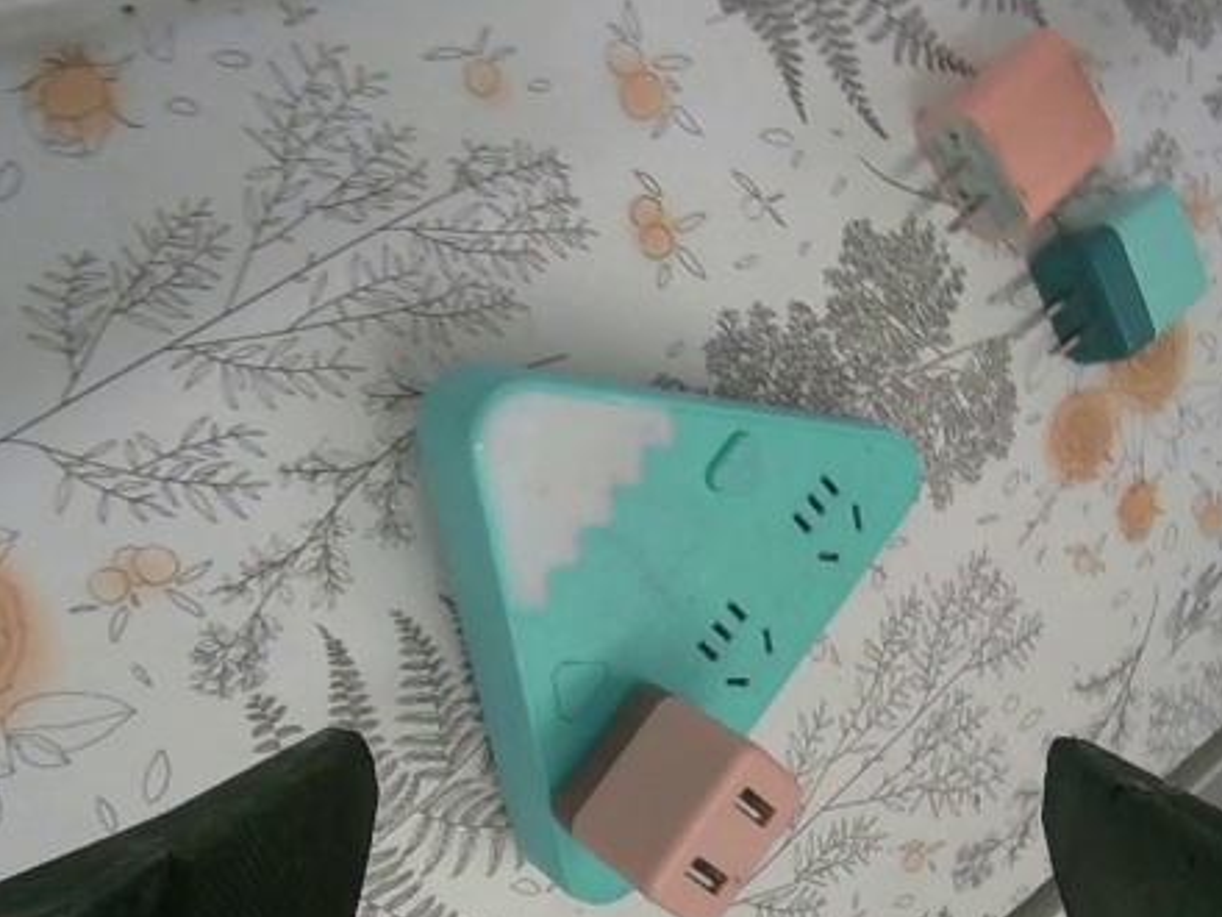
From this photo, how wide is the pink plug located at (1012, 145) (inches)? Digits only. 2.0
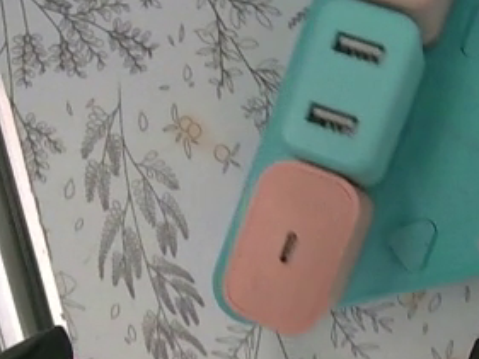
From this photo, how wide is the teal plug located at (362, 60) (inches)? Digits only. 1.1
